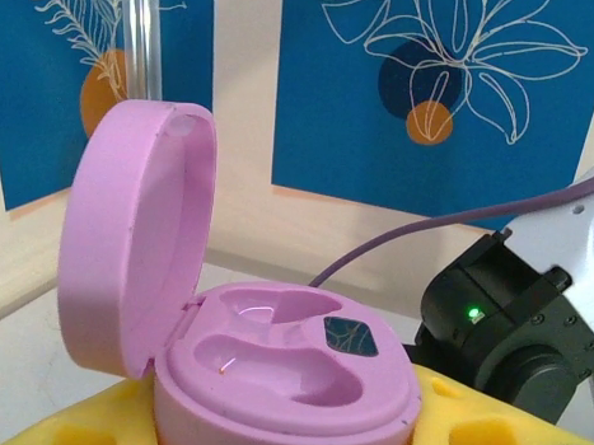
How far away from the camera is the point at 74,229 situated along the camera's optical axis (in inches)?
2.45

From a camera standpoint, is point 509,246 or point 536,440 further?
point 509,246

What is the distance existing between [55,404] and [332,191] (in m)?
0.47

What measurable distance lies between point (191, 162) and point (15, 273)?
2.263 feet

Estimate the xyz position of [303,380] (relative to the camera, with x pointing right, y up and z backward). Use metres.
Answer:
(0.001, -0.022, -0.071)

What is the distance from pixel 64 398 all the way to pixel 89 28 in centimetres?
50.6

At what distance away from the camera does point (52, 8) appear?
63.9cm

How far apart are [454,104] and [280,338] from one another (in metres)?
0.65

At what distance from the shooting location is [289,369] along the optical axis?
2.83 inches

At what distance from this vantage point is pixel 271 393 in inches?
2.49

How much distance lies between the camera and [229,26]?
74.5 cm

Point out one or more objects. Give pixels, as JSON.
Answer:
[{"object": "lid", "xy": [134, 253]}, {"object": "pink case", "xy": [280, 387]}]

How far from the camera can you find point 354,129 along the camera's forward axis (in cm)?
72.7

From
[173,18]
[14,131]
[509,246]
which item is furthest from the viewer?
[173,18]

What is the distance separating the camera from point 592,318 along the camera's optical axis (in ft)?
0.79

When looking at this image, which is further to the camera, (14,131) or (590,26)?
(14,131)

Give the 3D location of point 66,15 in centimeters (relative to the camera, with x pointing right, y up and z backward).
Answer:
(-31.5, 28.3, -66.3)

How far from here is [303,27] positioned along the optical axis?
27.70 inches
